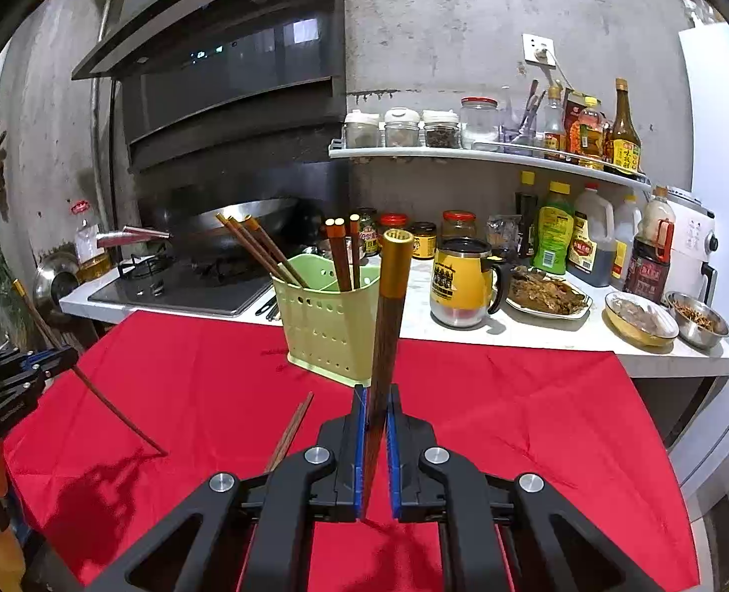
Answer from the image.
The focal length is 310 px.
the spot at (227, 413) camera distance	34 centimeters
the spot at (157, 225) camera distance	103 centimeters
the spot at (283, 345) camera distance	46 centimeters
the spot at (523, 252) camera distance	72 centimeters
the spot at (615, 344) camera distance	41 centimeters
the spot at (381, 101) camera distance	70 centimeters
